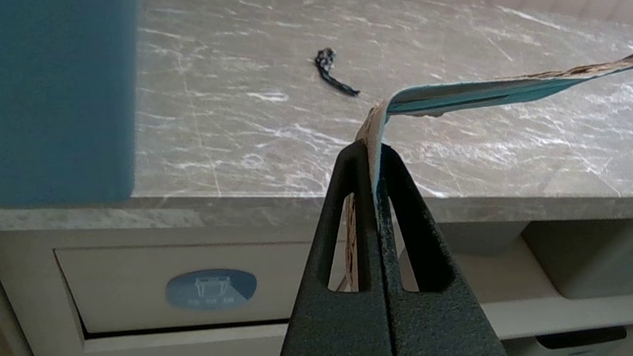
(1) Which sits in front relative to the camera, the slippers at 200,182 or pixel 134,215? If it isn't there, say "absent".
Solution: absent
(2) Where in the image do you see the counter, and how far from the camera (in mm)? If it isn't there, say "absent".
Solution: 229,126, 413 mm
